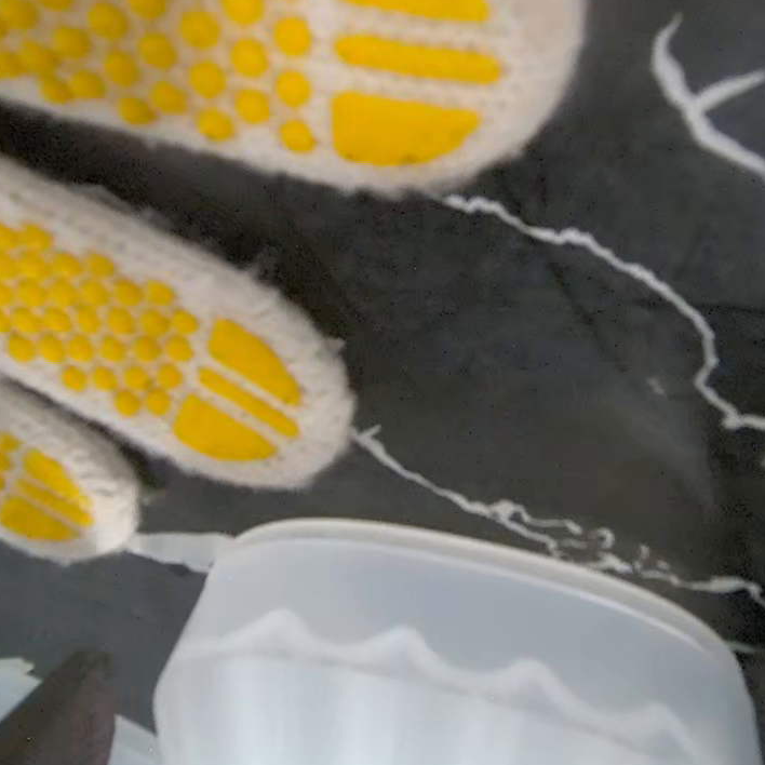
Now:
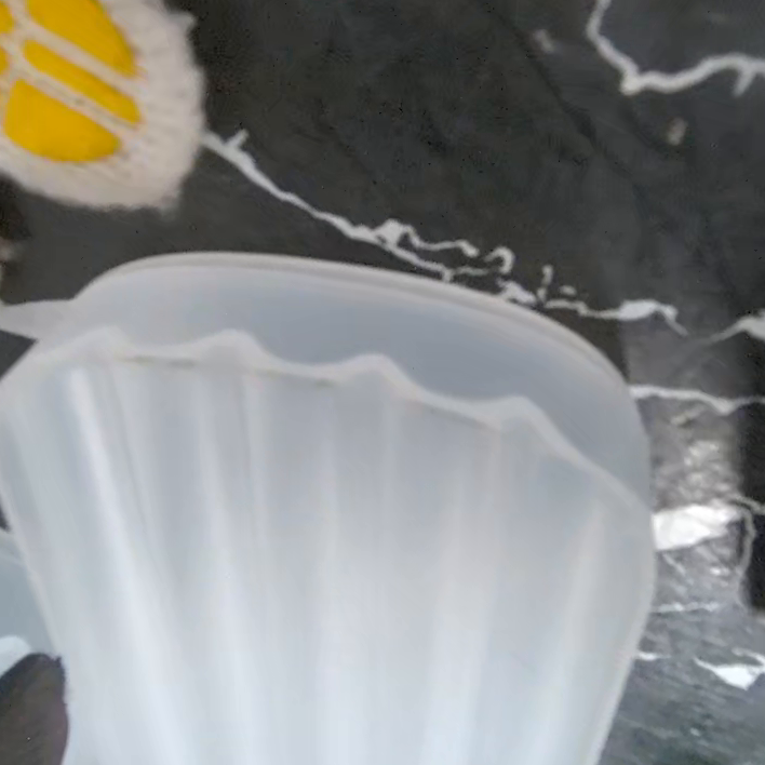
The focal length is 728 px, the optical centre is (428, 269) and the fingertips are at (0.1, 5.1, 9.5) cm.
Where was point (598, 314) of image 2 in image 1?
[689, 586]
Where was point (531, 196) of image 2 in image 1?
[634, 493]
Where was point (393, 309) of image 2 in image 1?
[539, 600]
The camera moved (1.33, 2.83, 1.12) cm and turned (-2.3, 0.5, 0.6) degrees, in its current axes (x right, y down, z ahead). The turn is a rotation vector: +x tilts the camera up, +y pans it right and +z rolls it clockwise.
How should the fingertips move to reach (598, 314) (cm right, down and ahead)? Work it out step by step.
In image 1: (689, 586)
Lens distortion: small, but non-square pixels can throw off triangulation
Estimated depth ≈ 8.2 cm
Right of the camera = (x - centre x) × depth / focal length = (598 - 428) × 8.2 / 728 = 1.9 cm
Down from the camera = (y - centre y) × depth / focal length = (314 - 269) × 8.2 / 728 = 0.5 cm
Offset = (right, down, depth) - fingertips = (1.9, 0.5, 8.2) - (0.1, 5.1, 9.5) = (1.8, -4.6, -1.3) cm
Would closing now pinch that exact spot? no
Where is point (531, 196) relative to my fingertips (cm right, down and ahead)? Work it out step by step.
In image 1: (634, 493)
Lens distortion: small, but non-square pixels can throw off triangulation
Estimated depth ≈ 7.6 cm
Right of the camera = (x - centre x) × depth / focal length = (531 - 428) × 7.6 / 728 = 1.1 cm
Down from the camera = (y - centre y) × depth / focal length = (196 - 269) × 7.6 / 728 = -0.8 cm
Offset = (right, down, depth) - fingertips = (1.1, -0.8, 7.6) - (0.1, 5.1, 9.5) = (1.0, -5.9, -1.9) cm
Would closing now pinch that exact spot? no
